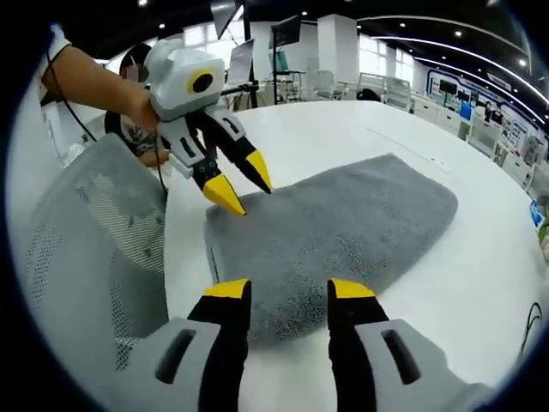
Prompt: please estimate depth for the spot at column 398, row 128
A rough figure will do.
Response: about 0.55 m

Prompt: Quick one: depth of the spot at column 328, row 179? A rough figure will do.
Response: about 0.30 m

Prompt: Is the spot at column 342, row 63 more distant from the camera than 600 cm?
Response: no

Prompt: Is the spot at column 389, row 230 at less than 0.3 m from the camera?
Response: yes

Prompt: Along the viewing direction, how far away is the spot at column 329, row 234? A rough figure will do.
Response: about 0.21 m

